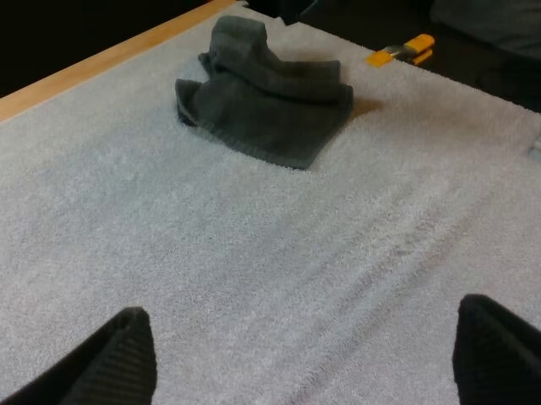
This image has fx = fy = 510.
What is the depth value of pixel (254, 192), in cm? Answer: Looks like 55 centimetres.
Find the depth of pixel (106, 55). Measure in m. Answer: That's 0.75 metres.
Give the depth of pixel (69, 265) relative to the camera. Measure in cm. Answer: Somewhere near 49 centimetres.
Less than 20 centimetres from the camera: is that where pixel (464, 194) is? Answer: no
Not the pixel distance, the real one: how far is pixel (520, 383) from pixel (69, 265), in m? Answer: Around 0.47 metres, point to point.
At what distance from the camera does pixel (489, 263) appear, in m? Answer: I'd estimate 0.48 metres.
